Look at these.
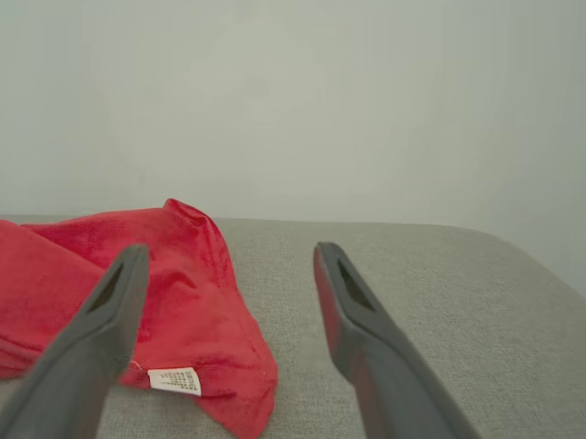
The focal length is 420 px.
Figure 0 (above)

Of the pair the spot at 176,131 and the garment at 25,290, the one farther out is the spot at 176,131.
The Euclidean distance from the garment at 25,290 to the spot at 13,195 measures 20.6 in.
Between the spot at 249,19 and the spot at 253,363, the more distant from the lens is the spot at 249,19.
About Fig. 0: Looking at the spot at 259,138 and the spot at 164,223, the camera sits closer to the spot at 164,223.
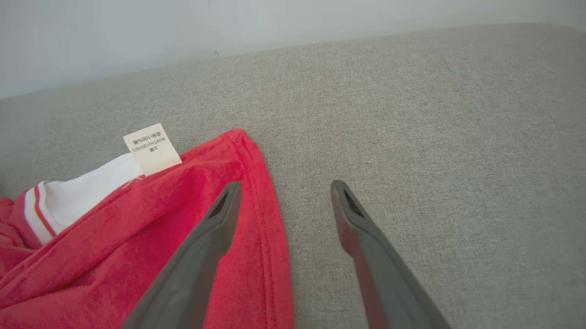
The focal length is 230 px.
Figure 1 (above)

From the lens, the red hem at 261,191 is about 6.5 in away.
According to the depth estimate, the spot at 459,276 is 5.3 in from the camera.
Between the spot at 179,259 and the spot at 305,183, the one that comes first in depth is the spot at 179,259.
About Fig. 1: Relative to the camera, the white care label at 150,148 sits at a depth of 6.2 in.
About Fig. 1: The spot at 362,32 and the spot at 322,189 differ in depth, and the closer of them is the spot at 322,189.
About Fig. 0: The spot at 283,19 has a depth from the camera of 23.5 in.
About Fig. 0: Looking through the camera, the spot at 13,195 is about 25.2 in away.
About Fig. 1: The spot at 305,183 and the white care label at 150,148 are 4.5 in apart.
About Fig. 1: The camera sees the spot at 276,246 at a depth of 5.8 in.
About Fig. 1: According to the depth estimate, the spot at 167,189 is 6.0 in from the camera.
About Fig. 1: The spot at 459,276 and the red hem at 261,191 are 5.4 in apart.
